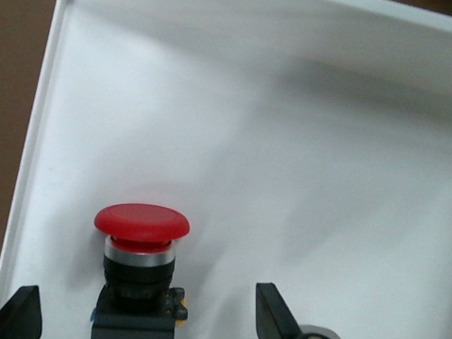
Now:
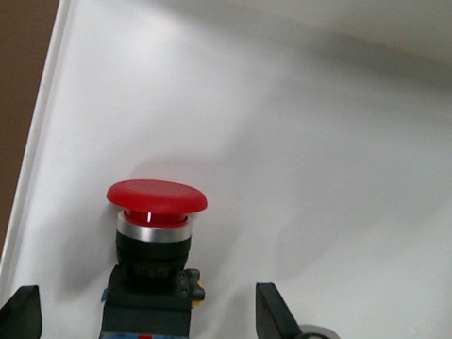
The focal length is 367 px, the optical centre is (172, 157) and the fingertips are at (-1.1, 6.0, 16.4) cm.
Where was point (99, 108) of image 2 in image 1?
[88, 136]
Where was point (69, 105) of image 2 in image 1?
[60, 134]
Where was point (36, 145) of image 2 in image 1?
[28, 172]
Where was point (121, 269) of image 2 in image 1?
[108, 291]
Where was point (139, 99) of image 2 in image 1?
[126, 127]
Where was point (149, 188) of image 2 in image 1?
[134, 215]
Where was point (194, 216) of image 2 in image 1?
[178, 240]
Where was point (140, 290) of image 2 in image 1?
[126, 311]
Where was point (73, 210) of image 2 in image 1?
[64, 232]
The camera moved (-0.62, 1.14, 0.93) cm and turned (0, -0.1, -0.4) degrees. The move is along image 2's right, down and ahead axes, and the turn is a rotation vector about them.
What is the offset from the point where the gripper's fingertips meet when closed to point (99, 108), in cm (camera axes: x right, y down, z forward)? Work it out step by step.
Same point in image 1: (88, 136)
Lens distortion: small
Without the rotation = (88, 136) rotated by (0, 0.1, 0.4) degrees = (89, 135)
Disparity in y = 135 - 108 = 27 px
Pixels from centre = 135 - 157 = -22 px
Depth = (focal length × move down - pixels from centre × move ahead) / disparity = (367 × 1.14 - (-22) × 0.93) / 27 = (418.38 - (-20.46)) / 27 = 438.84 / 27 = 16.3 cm
Right of the camera = (x - centre x) × depth / focal length = (99 - 172) × 16.3 / 367 = -3.2 cm
Down from the camera = (y - centre y) × depth / focal length = (108 - 157) × 16.3 / 367 = -2.2 cm
Offset = (right, down, depth) - fingertips = (-3.2, -2.2, 16.3) - (-1.1, 6.0, 16.4) = (-2.1, -8.2, -0.1) cm
Is that point where the fingertips would close? no
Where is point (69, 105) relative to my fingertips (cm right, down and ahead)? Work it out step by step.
Same point in image 1: (60, 134)
Lens distortion: small
Without the rotation = (60, 134) rotated by (0, 0.1, 0.4) degrees = (61, 133)
Disparity in y = 133 - 105 = 28 px
Pixels from centre = 133 - 157 = -24 px
Depth = (focal length × move down - pixels from centre × move ahead) / disparity = (367 × 1.14 - (-24) × 0.93) / 28 = (418.38 - (-22.32)) / 28 = 440.7 / 28 = 15.7 cm
Right of the camera = (x - centre x) × depth / focal length = (69 - 172) × 15.7 / 367 = -4.4 cm
Down from the camera = (y - centre y) × depth / focal length = (105 - 157) × 15.7 / 367 = -2.2 cm
Offset = (right, down, depth) - fingertips = (-4.4, -2.2, 15.7) - (-1.1, 6.0, 16.4) = (-3.3, -8.2, -0.7) cm
Is that point where the fingertips would close? no
